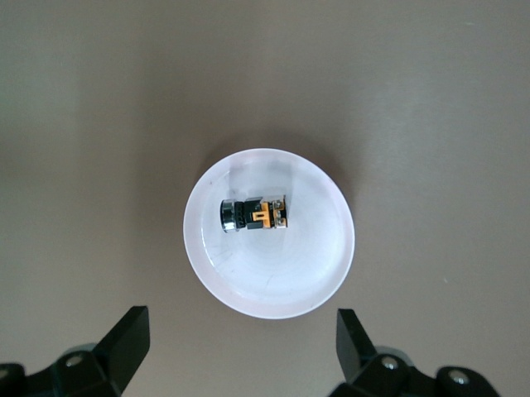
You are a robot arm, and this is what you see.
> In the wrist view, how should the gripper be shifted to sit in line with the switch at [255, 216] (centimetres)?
right by 0.1, then up by 2.6
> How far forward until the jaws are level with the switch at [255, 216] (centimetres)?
15.6
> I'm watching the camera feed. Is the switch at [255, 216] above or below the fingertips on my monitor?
above
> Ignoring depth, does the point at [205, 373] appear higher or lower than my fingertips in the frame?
lower
